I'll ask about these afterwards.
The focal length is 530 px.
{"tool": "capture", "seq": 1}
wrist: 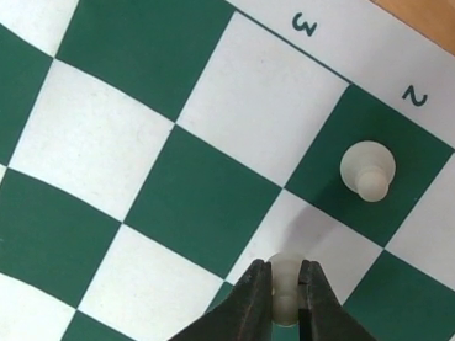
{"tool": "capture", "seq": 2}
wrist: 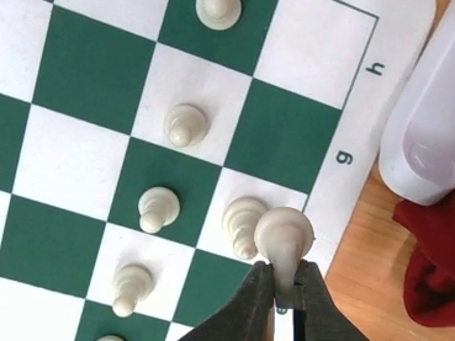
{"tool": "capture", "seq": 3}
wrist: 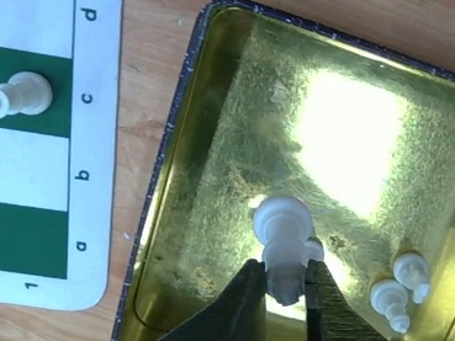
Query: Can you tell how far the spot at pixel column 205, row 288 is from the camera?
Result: About 27.8 centimeters from the camera.
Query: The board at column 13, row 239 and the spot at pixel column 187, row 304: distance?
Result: Roughly 9.2 centimeters.
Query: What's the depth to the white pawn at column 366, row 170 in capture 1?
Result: I'd estimate 14.2 centimeters.
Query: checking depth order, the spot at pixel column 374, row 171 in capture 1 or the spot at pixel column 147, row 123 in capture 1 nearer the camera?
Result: It looks like the spot at pixel column 374, row 171 in capture 1 is nearer.
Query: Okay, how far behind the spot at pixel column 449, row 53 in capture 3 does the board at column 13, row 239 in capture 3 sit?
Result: 4.0 centimeters farther.
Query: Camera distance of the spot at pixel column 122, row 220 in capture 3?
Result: Depth: 27.6 centimeters.
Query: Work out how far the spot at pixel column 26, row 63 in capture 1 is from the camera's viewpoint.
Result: It's roughly 16.3 centimeters from the lens.
